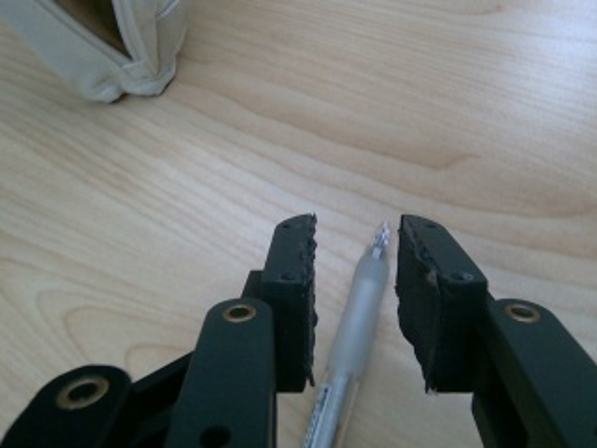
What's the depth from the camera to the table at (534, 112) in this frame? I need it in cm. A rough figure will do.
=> 17 centimeters
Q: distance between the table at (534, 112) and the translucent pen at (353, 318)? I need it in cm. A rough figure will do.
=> 12 centimeters
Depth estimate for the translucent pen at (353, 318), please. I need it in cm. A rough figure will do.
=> 13 centimeters
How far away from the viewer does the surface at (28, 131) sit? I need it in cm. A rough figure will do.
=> 20 centimeters
